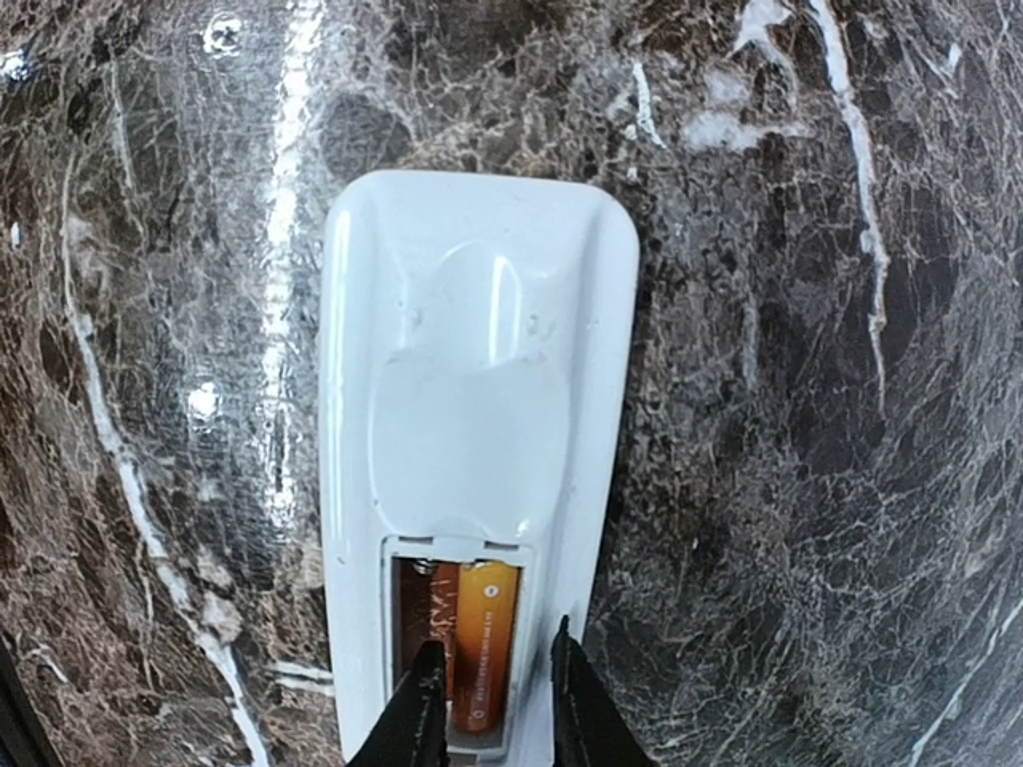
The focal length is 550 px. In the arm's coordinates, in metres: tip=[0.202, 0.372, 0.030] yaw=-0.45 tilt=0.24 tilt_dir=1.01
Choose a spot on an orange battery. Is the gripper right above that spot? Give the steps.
Orange battery: pixel (488, 584)
Spot straight below the gripper: (498, 662)
Gap right in the image ≈ -0.001 m
Gap up in the image ≈ 0.021 m
Image right, in the arm's axes = (cos(yaw), sin(yaw)) = (cos(-0.45), sin(-0.45)) = (0.900, -0.435)
Image up, in the arm's axes = (-sin(yaw), cos(yaw)) = (0.435, 0.900)
Move = gap right * image right + gap up * image up = -0.001 * (0.900, -0.435) + 0.021 * (0.435, 0.900) = (0.008, 0.019) m
Goal = tip + move = (0.202, 0.372) + (0.008, 0.019) = (0.210, 0.391) m
Length of the move = sqrt(0.008^2 + 0.019^2) = 0.021 m
Lined up (within 0.02 m)? 0.021 >= 0.02, so no
